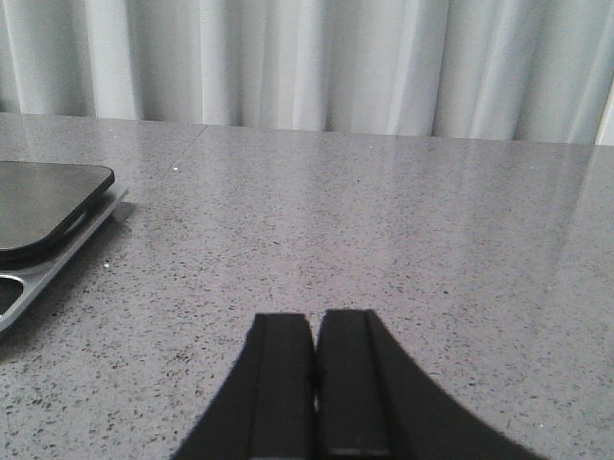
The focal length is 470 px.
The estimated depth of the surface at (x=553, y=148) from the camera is 0.670 m.
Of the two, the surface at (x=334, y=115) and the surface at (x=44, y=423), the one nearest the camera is the surface at (x=44, y=423).
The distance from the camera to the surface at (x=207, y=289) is 0.296 m.
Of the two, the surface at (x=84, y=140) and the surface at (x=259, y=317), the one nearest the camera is the surface at (x=259, y=317).
